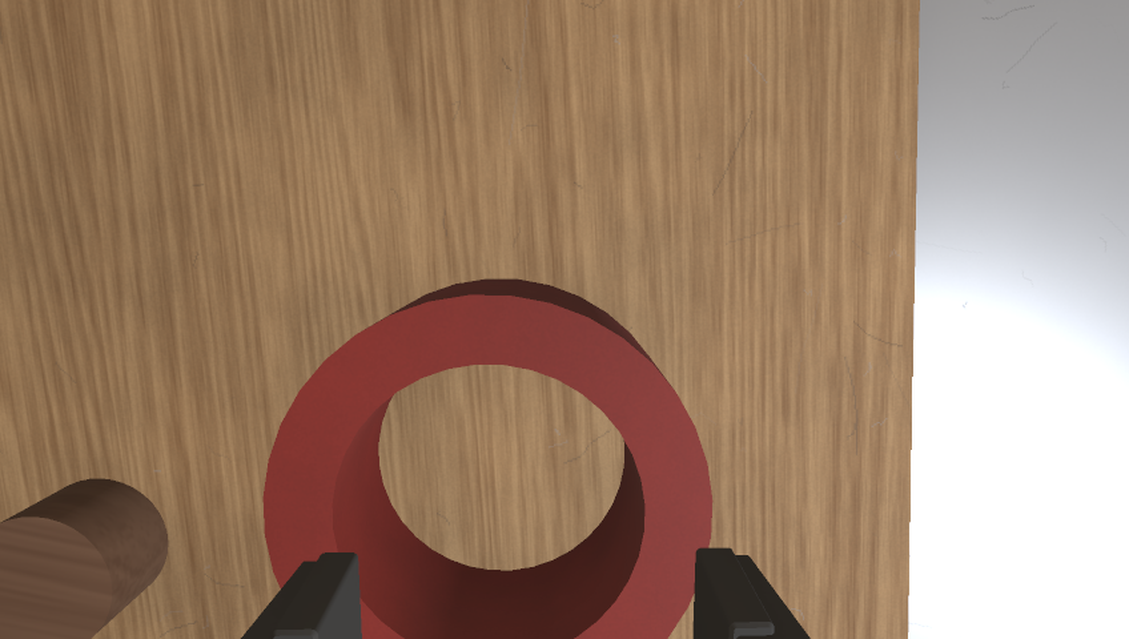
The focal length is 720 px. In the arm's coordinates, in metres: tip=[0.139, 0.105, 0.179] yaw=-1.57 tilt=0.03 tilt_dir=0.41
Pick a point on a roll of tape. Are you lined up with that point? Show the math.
Roll of tape: pixel (444, 593)
Spot straight below the gripper: (538, 416)
Error right in the picture: about -0.027 m
Error up in the picture: about -0.046 m
Picture right, in the arm's axes = (cos(yaw), sin(yaw)) = (cos(-1.57), sin(-1.57)) = (0.001, -1.000)
Picture up, in the arm's axes = (-sin(yaw), cos(yaw)) = (1.000, 0.001)
Move = error right * picture right + error up * picture up = -0.027 * (0.001, -1.000) + (-0.046) * (1.000, 0.001) = (-0.046, 0.027) m
New position = tip + move = (0.139, 0.105) + (-0.046, 0.027) = (0.093, 0.132) m
Length of the move = sqrt((-0.046)^2 + 0.027^2) = 0.053 m
Lined up (within 0.02 m)? 0.053 >= 0.02, so no
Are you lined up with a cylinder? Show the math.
Cylinder: pixel (77, 559)
Spot straight below the gripper: (538, 416)
Error right in the picture: about -0.124 m
Error up in the picture: about -0.031 m
Picture right, in the arm's axes = (cos(yaw), sin(yaw)) = (cos(-1.57), sin(-1.57)) = (0.001, -1.000)
Picture up, in the arm's axes = (-sin(yaw), cos(yaw)) = (1.000, 0.001)
Move = error right * picture right + error up * picture up = -0.124 * (0.001, -1.000) + (-0.031) * (1.000, 0.001) = (-0.031, 0.124) m
New position = tip + move = (0.139, 0.105) + (-0.031, 0.124) = (0.108, 0.229) m
Length of the move = sqrt((-0.031)^2 + 0.124^2) = 0.128 m
Lined up (within 0.02 m)? 0.128 >= 0.02, so no
